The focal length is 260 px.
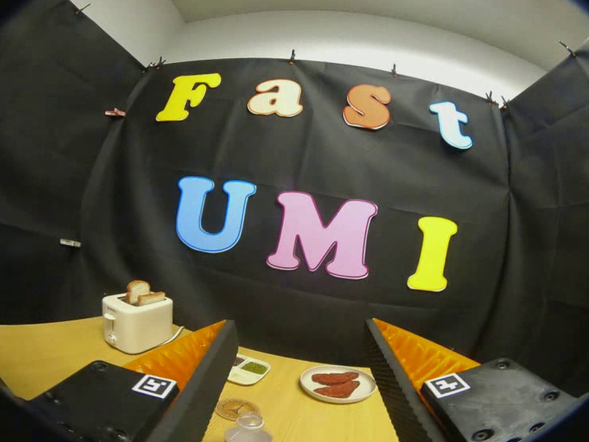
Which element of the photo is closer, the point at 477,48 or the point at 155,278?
the point at 155,278

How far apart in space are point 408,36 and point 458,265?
1630 mm

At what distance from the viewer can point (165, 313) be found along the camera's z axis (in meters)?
0.649

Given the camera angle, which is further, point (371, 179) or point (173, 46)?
point (173, 46)

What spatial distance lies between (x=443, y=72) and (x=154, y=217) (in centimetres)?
170.6

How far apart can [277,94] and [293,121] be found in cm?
19.7

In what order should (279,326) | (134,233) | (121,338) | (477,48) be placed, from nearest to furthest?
1. (121,338)
2. (279,326)
3. (134,233)
4. (477,48)

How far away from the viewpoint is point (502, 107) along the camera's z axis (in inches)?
34.63

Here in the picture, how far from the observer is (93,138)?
3.171ft

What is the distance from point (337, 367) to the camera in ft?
2.049

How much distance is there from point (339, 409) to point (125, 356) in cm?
56.1

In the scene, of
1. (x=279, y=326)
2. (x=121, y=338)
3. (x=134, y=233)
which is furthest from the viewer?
(x=134, y=233)

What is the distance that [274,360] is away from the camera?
2.173 ft

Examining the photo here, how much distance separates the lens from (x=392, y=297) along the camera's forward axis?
2.630 ft

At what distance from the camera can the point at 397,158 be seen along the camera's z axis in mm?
889

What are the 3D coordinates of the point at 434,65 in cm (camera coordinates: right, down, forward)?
(79.2, -102.5, 108.1)

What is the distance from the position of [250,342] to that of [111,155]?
1.185 meters

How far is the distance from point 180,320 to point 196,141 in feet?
2.731

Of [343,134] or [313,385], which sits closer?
[313,385]

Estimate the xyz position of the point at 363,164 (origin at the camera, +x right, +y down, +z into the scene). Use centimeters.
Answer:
(24.7, -23.3, 89.7)

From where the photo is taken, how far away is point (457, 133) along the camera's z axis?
2.926 ft

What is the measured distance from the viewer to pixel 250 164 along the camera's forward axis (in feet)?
3.095

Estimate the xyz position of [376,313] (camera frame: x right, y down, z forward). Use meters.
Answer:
(0.271, 0.359, 0.799)
